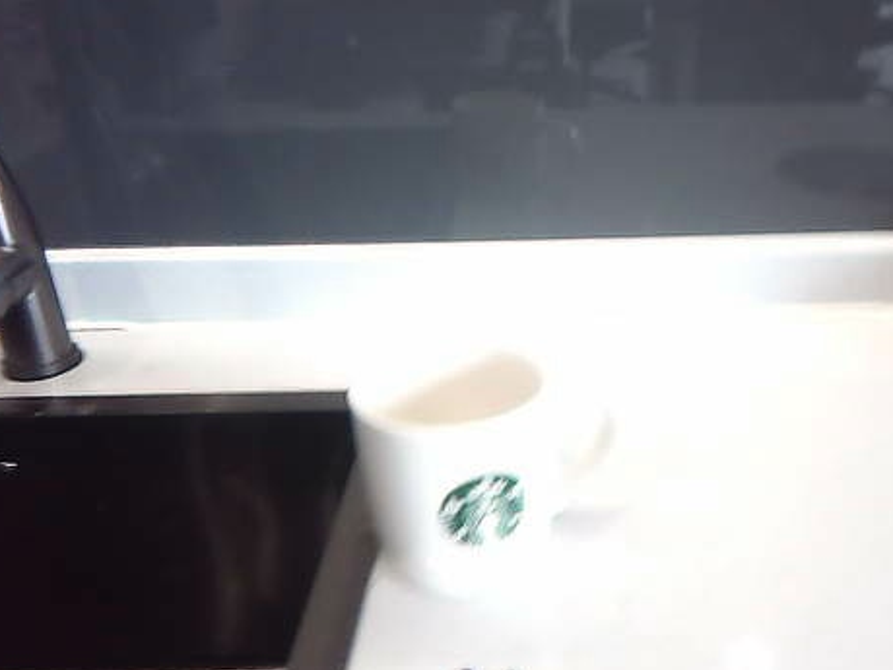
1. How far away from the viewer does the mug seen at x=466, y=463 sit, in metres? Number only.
0.354
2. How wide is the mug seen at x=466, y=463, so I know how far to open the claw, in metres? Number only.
0.106
